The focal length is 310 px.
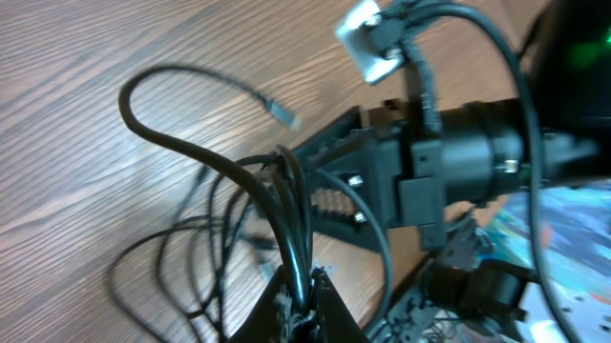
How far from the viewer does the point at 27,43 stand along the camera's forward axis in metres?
0.315

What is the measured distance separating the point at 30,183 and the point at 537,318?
536 millimetres

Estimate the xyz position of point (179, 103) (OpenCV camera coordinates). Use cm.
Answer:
(-15.2, -8.3, 37.3)

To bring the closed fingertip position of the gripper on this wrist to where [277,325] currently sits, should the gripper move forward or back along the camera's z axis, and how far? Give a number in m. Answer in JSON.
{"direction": "back", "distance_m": 0.035}

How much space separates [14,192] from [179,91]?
191 mm

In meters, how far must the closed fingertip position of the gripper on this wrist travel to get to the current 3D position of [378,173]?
0.081

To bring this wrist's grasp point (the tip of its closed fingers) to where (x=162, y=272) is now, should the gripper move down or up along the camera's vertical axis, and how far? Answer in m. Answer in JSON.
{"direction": "down", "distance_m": 0.079}

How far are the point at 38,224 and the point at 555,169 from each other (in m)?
0.428

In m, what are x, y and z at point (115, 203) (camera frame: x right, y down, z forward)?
(-0.207, 0.034, 0.334)

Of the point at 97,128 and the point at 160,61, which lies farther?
the point at 160,61

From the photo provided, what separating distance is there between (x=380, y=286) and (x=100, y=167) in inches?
15.96

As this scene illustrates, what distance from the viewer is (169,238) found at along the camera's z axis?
35.4 centimetres

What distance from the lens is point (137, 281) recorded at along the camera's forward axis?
336mm

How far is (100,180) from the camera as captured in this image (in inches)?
13.00

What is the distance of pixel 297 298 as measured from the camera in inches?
3.12

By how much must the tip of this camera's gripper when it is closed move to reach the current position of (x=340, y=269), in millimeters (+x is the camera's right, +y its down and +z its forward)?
(50, 106, 351)

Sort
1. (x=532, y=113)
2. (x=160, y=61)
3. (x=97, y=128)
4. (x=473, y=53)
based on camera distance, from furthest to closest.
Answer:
(x=473, y=53), (x=160, y=61), (x=97, y=128), (x=532, y=113)

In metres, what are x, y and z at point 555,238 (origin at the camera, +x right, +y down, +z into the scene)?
(0.765, 0.205, 0.944)

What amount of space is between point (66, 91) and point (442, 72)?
576mm

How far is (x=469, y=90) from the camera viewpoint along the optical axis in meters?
0.606

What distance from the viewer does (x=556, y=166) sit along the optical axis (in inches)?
6.57

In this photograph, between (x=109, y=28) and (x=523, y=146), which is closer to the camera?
(x=523, y=146)

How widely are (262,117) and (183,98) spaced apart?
0.100 metres

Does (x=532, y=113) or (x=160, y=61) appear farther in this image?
(x=160, y=61)

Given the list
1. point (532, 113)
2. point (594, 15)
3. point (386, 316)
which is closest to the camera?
point (594, 15)

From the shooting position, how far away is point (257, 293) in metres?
0.391

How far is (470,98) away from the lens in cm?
60.4
